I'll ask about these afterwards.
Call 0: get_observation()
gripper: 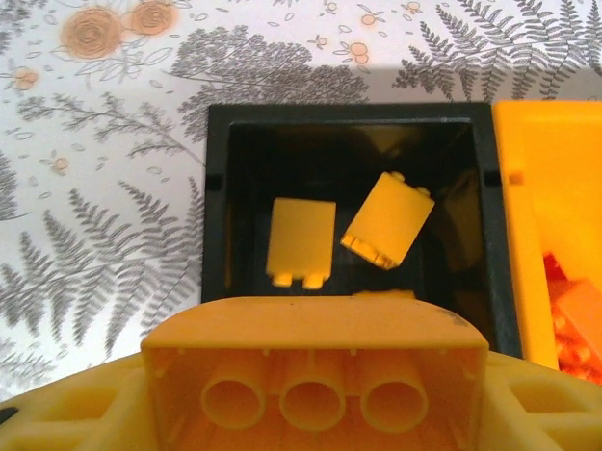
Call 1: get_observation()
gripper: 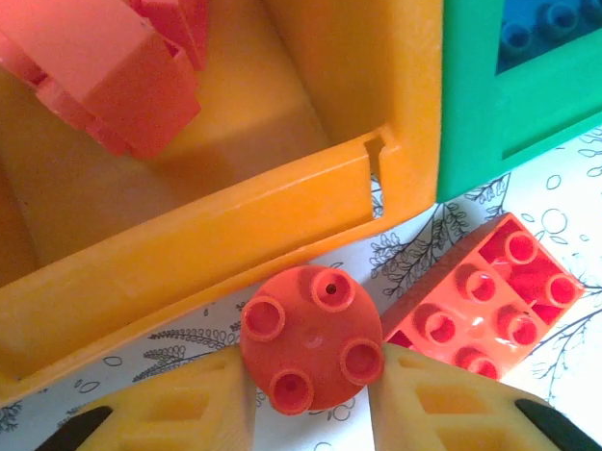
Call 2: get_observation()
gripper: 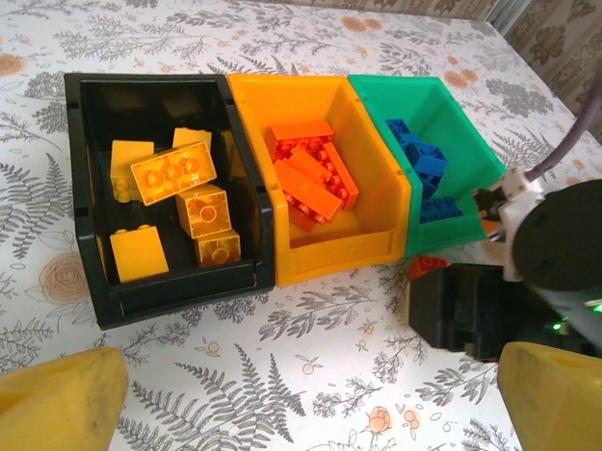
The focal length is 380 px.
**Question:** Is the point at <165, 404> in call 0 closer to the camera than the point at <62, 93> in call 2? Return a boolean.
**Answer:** true

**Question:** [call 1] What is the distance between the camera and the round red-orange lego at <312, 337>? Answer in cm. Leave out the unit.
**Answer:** 8.1

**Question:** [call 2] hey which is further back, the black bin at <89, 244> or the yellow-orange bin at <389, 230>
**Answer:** yellow-orange bin

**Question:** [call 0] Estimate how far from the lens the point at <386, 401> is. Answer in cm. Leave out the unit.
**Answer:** 7.1

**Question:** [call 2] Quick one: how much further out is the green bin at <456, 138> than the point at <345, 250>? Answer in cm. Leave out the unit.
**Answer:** 9.2

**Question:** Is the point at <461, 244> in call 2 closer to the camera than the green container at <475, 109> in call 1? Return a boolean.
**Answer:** false

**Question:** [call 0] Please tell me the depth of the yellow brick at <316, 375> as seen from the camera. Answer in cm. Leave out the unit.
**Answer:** 6.6

